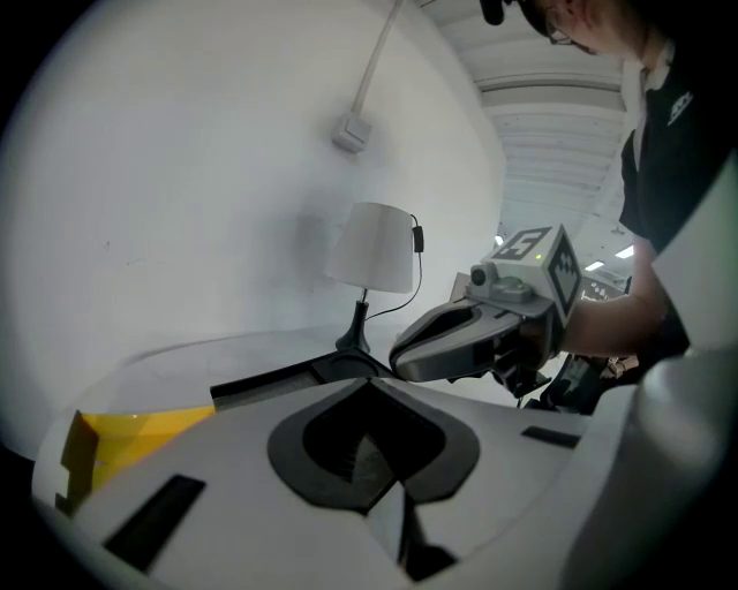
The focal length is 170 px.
What's the distance to the surface at 376,227 from the camera position (centimetres)? 32.3
how far is the surface at 278,152 from the surface at 376,227 in real life
Use centimetres. 29.8
What's the range from the camera to the surface at 473,248 (centimetres)? 122.6
How far is the surface at 279,255 from where the picture was taken (centimetres)? 39.7
does the camera sit more than 60 cm from the surface at 269,315 no
Depth estimate for the surface at 513,221, please. Use centimetres. 300.5
Let me check the distance from the surface at 269,315 to the surface at 513,221. Use centimetres. 462.3
